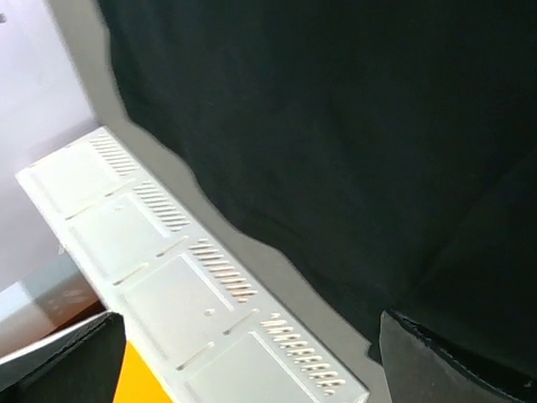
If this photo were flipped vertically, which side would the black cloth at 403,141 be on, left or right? Right
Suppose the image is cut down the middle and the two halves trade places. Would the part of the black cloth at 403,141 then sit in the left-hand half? Yes
